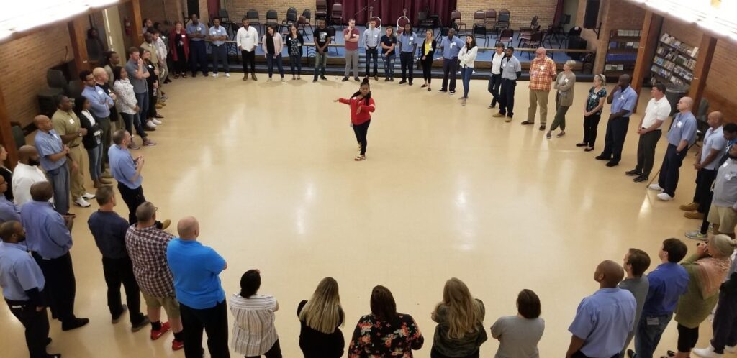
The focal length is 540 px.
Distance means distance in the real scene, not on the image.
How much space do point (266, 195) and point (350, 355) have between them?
3925 mm

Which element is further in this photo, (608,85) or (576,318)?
(608,85)

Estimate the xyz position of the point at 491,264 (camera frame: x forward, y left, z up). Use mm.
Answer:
(5562, -1261, -879)

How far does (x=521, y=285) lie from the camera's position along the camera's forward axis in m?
5.24

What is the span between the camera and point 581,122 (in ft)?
32.7

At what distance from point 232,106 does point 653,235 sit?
296 inches

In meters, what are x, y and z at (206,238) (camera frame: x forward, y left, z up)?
(5.90, 1.75, -0.64)

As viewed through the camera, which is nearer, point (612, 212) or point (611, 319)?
point (611, 319)

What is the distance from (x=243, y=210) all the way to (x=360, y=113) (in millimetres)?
2249

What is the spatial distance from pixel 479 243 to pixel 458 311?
2849 millimetres

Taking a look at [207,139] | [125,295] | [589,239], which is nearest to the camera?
[125,295]

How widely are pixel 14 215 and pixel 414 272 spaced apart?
3529mm

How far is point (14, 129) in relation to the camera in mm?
7352

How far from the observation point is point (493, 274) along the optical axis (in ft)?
17.7

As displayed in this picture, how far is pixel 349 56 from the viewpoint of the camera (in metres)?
12.2

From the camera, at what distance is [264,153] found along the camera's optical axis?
8.20m

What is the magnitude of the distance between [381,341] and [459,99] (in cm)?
868

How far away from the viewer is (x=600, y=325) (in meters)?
3.30

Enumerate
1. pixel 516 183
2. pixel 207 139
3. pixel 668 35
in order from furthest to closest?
pixel 668 35 > pixel 207 139 > pixel 516 183

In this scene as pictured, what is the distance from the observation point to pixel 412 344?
3199 mm

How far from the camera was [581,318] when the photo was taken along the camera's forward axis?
3352mm

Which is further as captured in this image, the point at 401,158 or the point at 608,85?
the point at 608,85

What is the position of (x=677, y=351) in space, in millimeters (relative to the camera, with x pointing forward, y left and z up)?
(4332, -2460, -1377)
